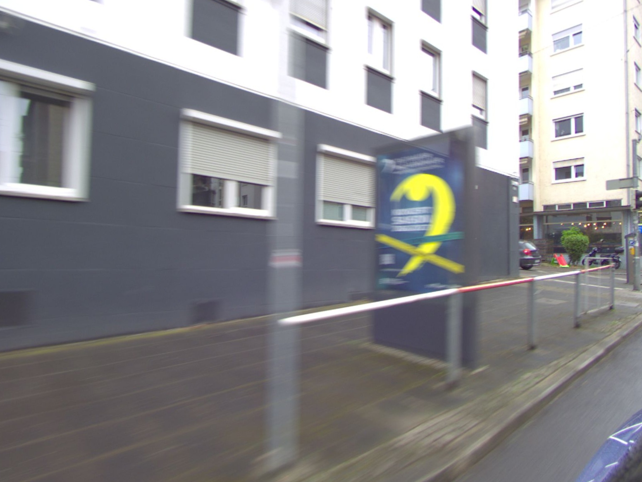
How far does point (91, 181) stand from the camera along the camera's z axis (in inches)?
212

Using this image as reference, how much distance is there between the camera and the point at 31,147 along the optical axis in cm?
830

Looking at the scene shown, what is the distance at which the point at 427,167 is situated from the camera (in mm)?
4978

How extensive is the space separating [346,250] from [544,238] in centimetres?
2081

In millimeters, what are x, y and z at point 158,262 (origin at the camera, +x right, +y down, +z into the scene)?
(-2422, 317, 5963)

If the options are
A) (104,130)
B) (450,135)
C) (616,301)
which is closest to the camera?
(450,135)

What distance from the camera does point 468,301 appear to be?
8896mm

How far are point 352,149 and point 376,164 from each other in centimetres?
327

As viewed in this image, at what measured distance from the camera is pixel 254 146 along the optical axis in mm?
7174

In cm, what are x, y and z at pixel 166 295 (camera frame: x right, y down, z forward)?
(-230, 78, 598)

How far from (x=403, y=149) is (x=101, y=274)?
14.2 feet

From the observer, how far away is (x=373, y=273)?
18.2 feet

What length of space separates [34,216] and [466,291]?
9.11 meters

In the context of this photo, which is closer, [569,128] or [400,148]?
[400,148]

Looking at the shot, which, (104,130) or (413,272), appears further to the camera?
(104,130)

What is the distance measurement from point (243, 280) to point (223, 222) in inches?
39.9

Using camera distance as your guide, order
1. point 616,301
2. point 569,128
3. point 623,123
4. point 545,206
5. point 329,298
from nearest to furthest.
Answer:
point 329,298, point 616,301, point 623,123, point 545,206, point 569,128

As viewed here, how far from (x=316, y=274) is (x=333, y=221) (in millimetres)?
1106

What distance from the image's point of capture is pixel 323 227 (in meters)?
8.23

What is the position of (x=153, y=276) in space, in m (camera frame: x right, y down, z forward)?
(-2.48, 0.51, 5.91)

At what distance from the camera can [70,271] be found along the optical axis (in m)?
5.19

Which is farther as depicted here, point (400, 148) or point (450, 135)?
point (400, 148)

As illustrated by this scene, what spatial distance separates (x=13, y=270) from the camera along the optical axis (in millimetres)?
4742
